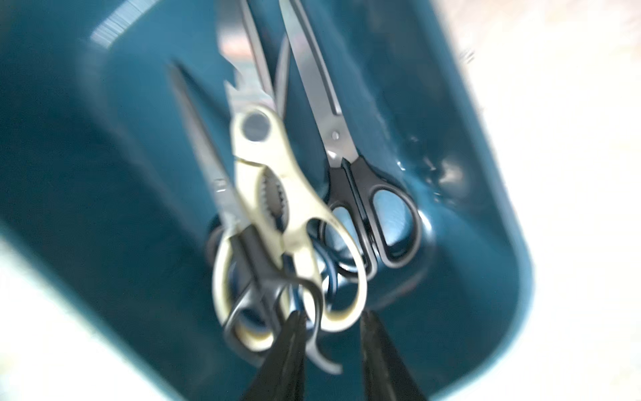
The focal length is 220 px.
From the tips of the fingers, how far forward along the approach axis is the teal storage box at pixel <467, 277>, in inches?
Around 1.3 in to go.
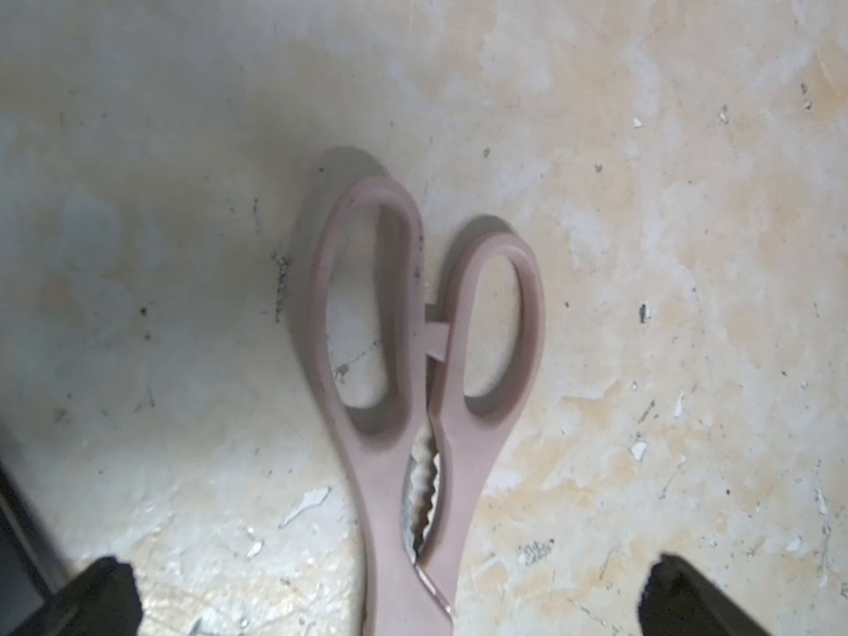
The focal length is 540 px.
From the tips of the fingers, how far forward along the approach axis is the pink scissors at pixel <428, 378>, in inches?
Around 2.5 in to go.
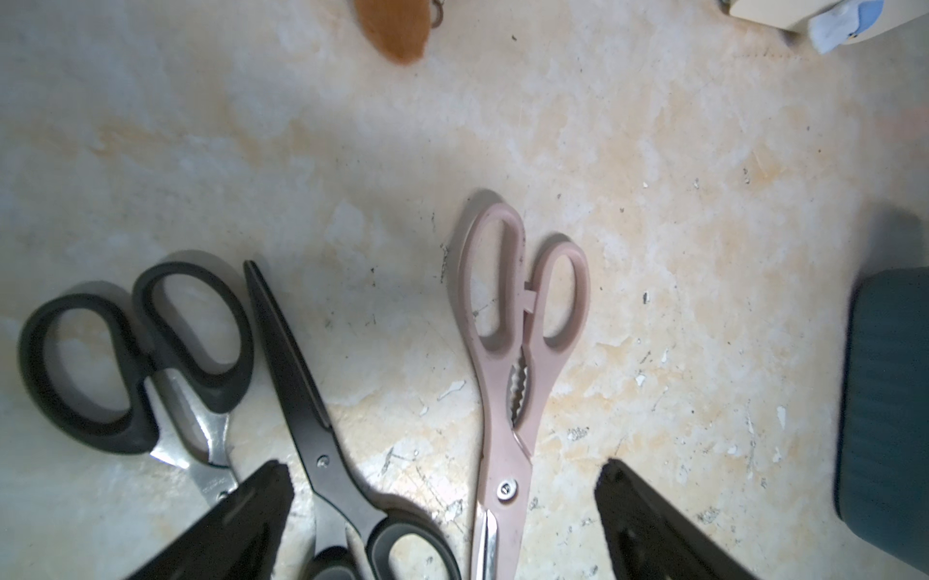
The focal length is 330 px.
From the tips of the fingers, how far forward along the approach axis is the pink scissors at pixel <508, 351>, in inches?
Around 2.4 in to go.
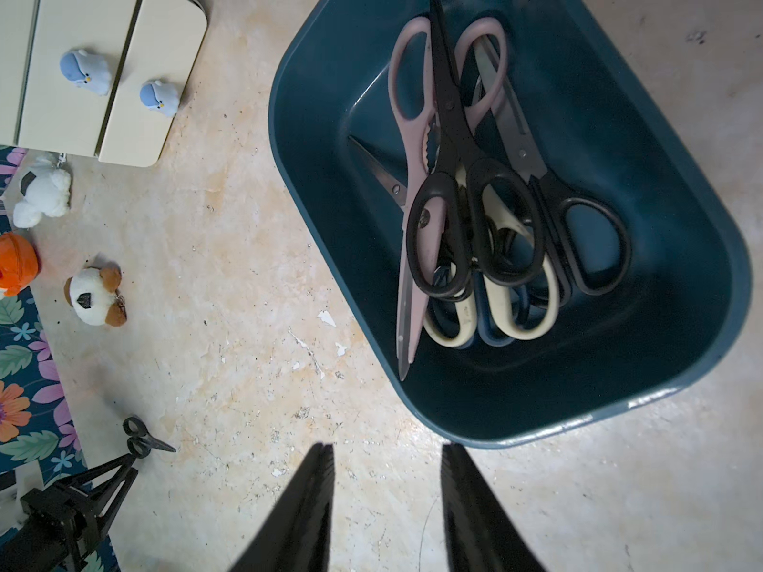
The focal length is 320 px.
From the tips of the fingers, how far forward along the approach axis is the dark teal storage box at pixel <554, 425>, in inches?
Around 1.7 in to go.
